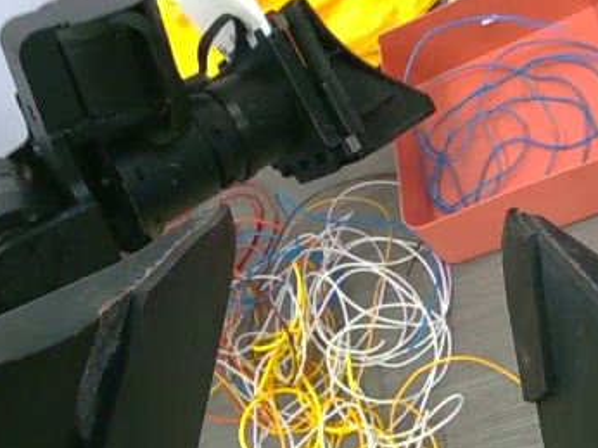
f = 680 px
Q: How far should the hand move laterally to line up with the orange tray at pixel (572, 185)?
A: 0.121 metres right or so.
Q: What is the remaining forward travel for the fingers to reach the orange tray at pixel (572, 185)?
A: Around 0.173 metres to go.
